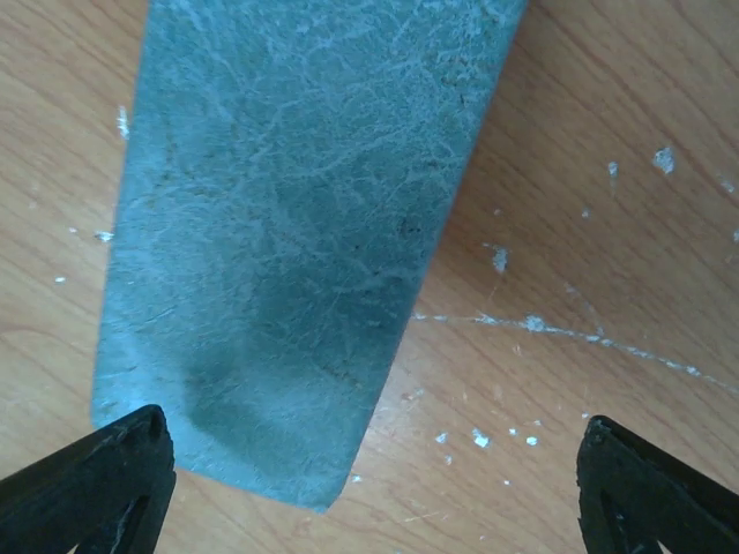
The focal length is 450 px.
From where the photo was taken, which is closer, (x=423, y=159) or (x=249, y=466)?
(x=423, y=159)

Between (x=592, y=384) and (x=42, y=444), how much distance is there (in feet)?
0.590

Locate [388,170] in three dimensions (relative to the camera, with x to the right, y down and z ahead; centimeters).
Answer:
(0.4, -1.9, 8.4)

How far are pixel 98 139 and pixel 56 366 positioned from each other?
7.5cm

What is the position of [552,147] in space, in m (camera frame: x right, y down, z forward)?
(0.046, -0.032, 0.113)

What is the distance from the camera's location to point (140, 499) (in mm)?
86

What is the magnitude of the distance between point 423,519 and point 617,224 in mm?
110

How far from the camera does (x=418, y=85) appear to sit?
3.11 inches

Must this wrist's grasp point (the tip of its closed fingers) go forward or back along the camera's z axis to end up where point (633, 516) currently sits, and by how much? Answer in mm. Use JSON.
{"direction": "back", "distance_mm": 18}

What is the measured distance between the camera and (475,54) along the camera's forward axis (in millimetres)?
77

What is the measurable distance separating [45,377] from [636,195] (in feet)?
0.604

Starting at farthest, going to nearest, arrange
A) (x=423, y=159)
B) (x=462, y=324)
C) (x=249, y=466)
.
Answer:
(x=462, y=324)
(x=249, y=466)
(x=423, y=159)

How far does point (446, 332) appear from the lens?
0.129 meters

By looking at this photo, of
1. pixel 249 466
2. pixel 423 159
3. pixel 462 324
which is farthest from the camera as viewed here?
pixel 462 324

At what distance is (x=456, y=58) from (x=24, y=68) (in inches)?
4.54

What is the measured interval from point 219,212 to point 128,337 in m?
0.037

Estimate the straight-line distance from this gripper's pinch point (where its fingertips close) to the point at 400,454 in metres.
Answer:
0.052

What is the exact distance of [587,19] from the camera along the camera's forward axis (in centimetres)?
10.4

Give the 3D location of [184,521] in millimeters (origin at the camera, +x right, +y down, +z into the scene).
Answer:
(-65, 86, 157)

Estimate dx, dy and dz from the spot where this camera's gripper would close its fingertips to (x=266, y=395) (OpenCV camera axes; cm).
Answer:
(-2.4, -0.6, 0.4)

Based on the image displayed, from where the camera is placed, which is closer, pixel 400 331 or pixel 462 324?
pixel 400 331

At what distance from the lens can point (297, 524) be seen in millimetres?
153

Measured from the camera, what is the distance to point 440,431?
13.8 cm

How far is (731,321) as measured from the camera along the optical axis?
0.397ft

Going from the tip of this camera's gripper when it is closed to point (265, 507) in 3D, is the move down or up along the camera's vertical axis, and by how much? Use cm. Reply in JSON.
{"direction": "down", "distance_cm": 4.6}

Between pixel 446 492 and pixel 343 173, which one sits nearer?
pixel 343 173

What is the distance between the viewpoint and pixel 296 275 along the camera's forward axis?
9.1 cm
